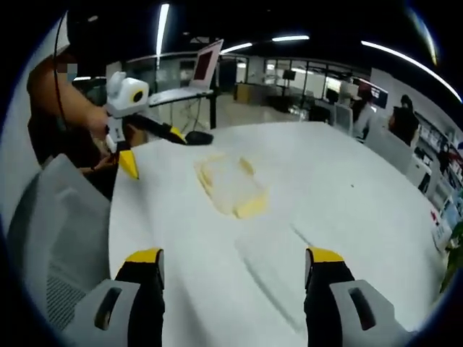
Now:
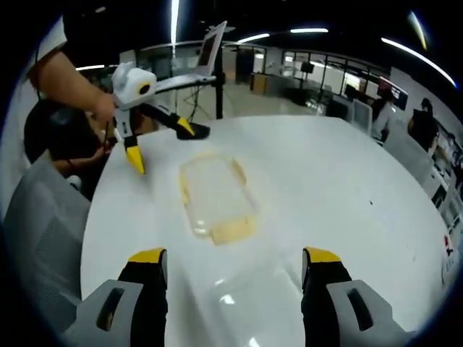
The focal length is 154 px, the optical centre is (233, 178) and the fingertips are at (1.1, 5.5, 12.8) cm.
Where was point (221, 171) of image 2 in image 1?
[232, 167]
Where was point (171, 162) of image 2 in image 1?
[184, 165]
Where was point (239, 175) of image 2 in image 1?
[246, 169]
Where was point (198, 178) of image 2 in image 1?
[214, 174]
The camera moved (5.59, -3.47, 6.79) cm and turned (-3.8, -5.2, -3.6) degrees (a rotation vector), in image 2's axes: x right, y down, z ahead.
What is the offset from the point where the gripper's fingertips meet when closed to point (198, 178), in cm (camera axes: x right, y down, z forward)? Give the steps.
Match in image 1: (214, 174)
Lens distortion: small
Without the rotation = (214, 174) rotated by (3.8, 5.2, 3.6) degrees = (229, 163)
Shift in x = 229 − 198 = 31 px
Pixels from centre = 229 − 233 = -4 px
Depth = (focal length × move right − pixels from centre × move ahead) ÷ shift = (154 × 5.59 − (-4) × 6.79) ÷ 31 = (860.86 − (-27.16)) ÷ 31 = 888.02 ÷ 31 = 28.6 cm
Right of the camera ≈ -6.7 cm
Down from the camera ≈ 0.0 cm
From the fingertips = (right, down, depth) − fingertips = (-6.7, 0.0, 28.6) − (1.1, 5.5, 12.8) = (-7.8, -5.5, 15.8) cm
Is that point where the fingertips would close? no
